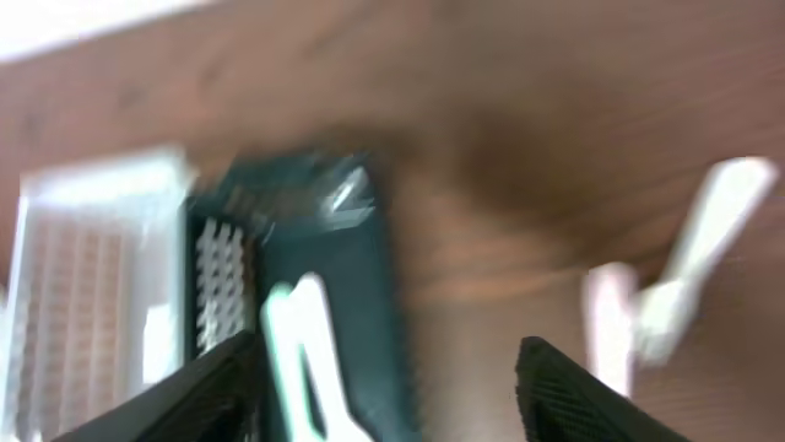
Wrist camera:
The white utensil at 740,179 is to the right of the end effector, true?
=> yes
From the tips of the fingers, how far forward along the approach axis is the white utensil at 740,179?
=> 18.9 cm
